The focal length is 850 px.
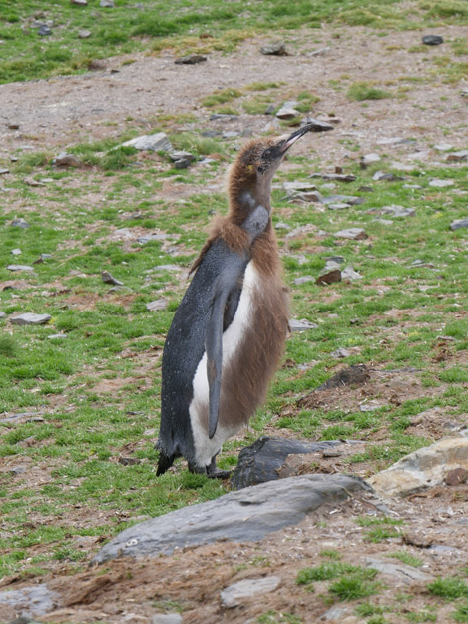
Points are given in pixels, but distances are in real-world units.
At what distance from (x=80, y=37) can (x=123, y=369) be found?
57.6 ft

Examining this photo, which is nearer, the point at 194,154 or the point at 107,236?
the point at 107,236

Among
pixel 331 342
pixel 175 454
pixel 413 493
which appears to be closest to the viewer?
pixel 413 493

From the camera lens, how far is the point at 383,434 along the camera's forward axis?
20.8 feet

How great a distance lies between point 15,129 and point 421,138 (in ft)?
28.1

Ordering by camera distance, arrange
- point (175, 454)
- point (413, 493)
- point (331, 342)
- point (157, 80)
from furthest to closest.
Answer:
point (157, 80) > point (331, 342) > point (175, 454) > point (413, 493)

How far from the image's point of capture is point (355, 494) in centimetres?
453

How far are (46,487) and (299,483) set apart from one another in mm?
2537

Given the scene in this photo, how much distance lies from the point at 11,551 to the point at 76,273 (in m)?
7.04

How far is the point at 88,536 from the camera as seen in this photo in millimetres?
5361

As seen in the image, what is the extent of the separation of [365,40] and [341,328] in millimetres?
14831

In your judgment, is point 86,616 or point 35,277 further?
point 35,277

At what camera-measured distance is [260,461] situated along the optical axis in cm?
549

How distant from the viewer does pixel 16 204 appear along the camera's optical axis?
582 inches

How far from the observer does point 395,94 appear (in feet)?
60.9

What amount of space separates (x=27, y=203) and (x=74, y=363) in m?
6.39

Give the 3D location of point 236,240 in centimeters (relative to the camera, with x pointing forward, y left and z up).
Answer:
(599, -2, 51)

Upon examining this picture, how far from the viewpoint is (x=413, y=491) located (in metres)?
4.81

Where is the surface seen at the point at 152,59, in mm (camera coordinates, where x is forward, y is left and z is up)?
(22091, 2135, 6589)

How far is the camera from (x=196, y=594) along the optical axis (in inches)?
148

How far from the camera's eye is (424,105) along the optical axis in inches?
705

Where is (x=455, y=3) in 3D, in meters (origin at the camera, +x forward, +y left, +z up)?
(23.39, -6.12, 8.52)

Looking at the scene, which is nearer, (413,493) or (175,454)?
(413,493)
